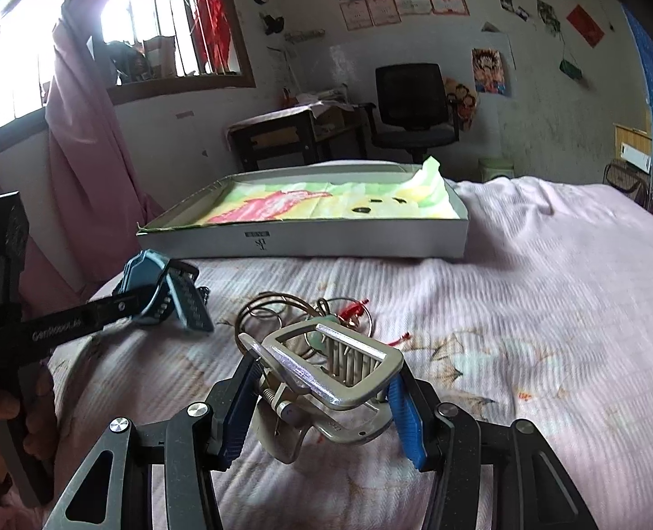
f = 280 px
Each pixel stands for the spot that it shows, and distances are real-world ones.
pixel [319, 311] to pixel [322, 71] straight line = 214.6 centimetres
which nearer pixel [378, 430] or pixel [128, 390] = pixel [378, 430]
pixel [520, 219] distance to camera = 30.7 centimetres
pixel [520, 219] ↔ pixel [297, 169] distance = 35.8 centimetres
